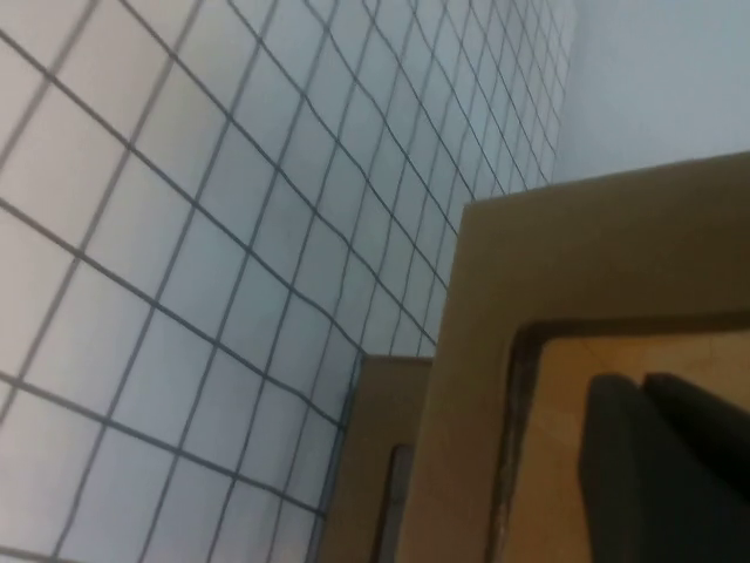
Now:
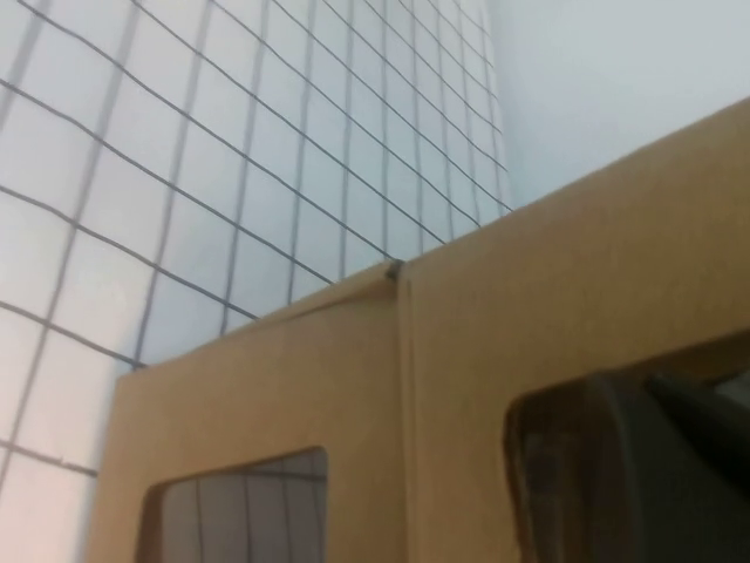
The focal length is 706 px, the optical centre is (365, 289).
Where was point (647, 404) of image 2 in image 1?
on the gripper
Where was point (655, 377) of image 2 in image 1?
on the gripper
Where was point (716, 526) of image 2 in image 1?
on the gripper
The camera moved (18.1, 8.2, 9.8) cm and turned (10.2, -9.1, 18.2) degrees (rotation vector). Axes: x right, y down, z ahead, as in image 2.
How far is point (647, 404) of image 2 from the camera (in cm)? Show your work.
Match in image 1: it moves with the camera, so can't triangulate
Depth by eye: about 9.9 cm
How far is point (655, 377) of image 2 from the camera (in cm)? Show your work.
Match in image 1: it moves with the camera, so can't triangulate
Depth by eye: about 11.2 cm
